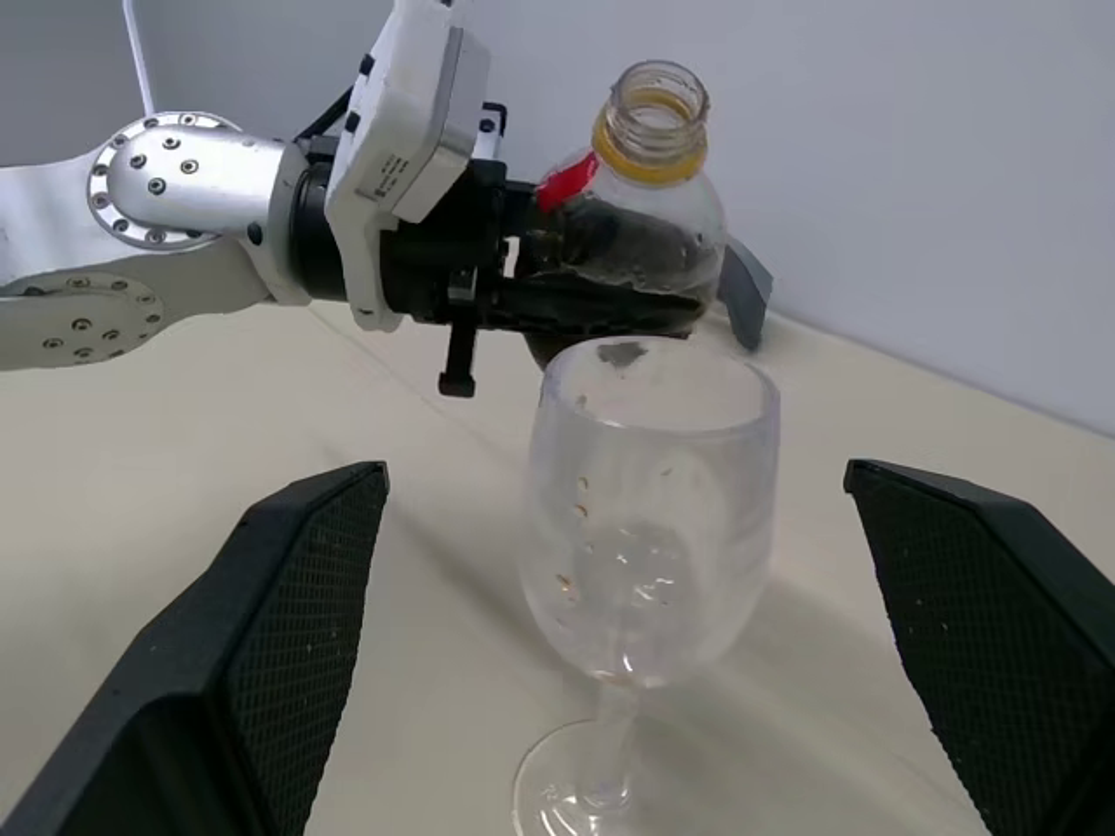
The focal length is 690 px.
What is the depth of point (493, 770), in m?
0.272
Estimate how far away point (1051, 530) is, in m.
0.072
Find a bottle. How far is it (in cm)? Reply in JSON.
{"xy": [633, 213], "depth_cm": 20.5}
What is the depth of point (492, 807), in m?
0.260
